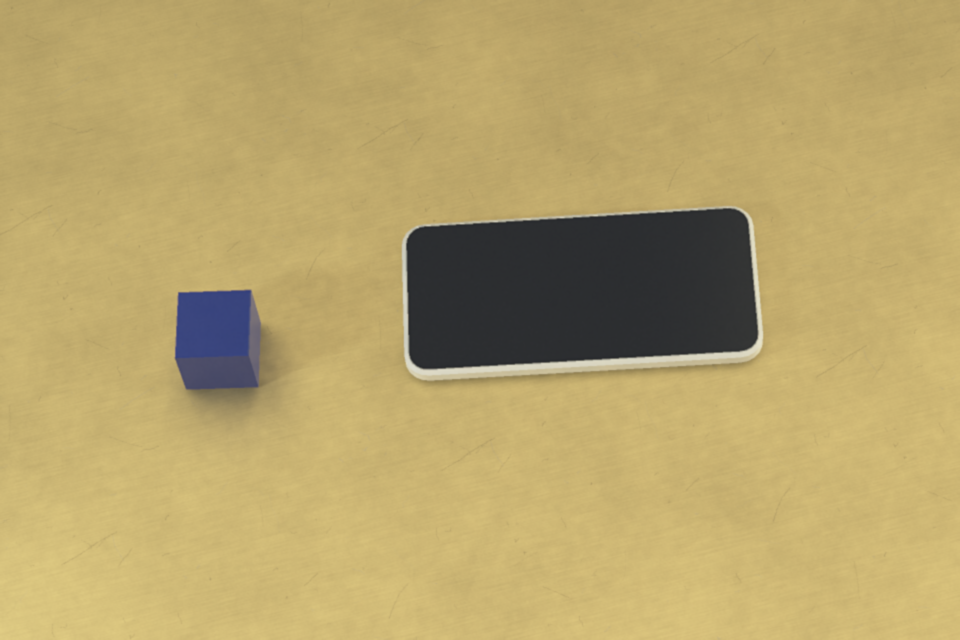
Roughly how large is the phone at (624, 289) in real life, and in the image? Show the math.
Physical size: about 15.5 cm
Edge pixels: (403, 303), (757, 282)
Size in the image = sqrt((757 - 403)^2 + (303 - 282)^2) = 355 px
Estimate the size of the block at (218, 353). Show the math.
Physical size: about 4.3 cm
Edge pixels: (218, 291), (218, 388)
Size in the image = 388 - 291 = 97 px
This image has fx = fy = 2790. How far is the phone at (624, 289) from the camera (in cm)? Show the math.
Depth = focal length * physical size / size in the image = 2790 * 15.5 / 355 = 121.8 cm
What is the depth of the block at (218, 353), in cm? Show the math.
Depth = focal length * physical size / size in the image = 2790 * 4.3 / 97 = 123.7 cm
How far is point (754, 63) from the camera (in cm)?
127.6
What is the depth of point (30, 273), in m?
1.25
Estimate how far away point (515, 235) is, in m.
1.23
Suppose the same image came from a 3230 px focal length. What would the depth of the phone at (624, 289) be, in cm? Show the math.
Depth = focal length * physical size / size in the image = 3230 * 15.5 / 355 = 141.0 cm
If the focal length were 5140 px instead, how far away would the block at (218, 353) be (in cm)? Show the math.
Depth = focal length * physical size / size in the image = 5140 * 4.3 / 97 = 227.9 cm
